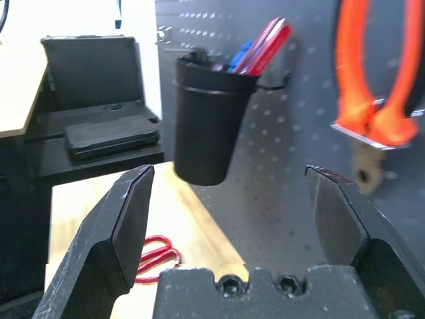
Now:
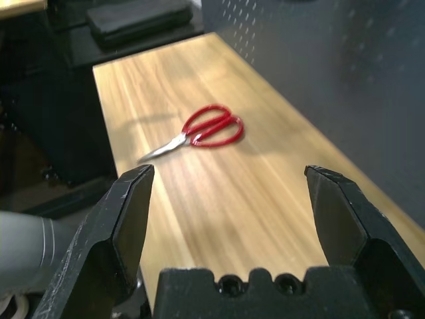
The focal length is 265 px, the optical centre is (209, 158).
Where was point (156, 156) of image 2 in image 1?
hidden
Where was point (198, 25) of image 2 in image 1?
[163, 145]
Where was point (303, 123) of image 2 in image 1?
[236, 258]
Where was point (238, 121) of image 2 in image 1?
[177, 254]
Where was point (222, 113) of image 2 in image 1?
[164, 245]
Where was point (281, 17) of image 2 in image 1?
hidden
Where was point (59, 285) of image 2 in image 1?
on the gripper
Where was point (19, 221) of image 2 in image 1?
out of view
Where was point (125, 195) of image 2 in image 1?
on the gripper
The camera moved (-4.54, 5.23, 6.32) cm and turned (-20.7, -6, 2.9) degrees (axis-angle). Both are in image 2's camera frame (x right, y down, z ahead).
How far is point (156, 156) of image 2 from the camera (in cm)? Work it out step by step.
Same point in image 1: hidden, so can't triangulate
Estimated depth ≈ 38.4 cm
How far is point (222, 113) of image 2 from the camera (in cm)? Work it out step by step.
Same point in image 1: (164, 245)
Lens distortion: small
With the camera's turn undone = (164, 245) rotated by (20.7, 6, -2.9) degrees = (196, 147)
Shift in y = 147 - 113 = 34 px
Pixels from centre = 147 - 158 = -11 px
Depth = (focal length × move down - pixels from centre × move ahead) / shift = (265 × 5.23 - (-11) × 6.32) / 34 = (1385.95 - (-69.52)) / 34 = 1455.47 / 34 = 42.8 cm
